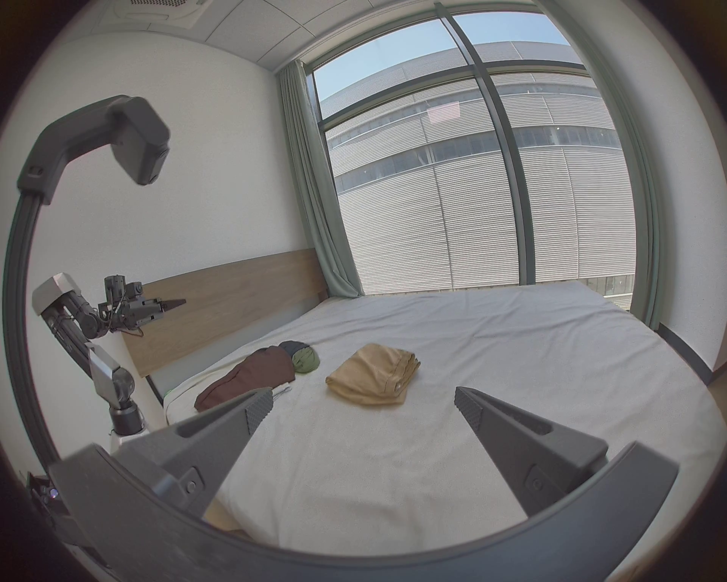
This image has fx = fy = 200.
camera to the spot at (340, 192) distance pls
Use metres.
1.60 meters.

Which of the spot at (455, 220) and the spot at (363, 297) is at the front, depth-wise?
The spot at (455, 220).

Tell me how far into the scene the spot at (440, 239) sits, measured from the camera. Use metres.
1.37 meters.

Q: distance between the spot at (280, 279) and the spot at (284, 279), in metres?
0.04 meters.

Please report the distance between the lens and the spot at (284, 279). Use metres.
1.39 meters.

Give the 3D distance separating the spot at (345, 184) and the spot at (440, 239). Use metres.
0.91 meters.

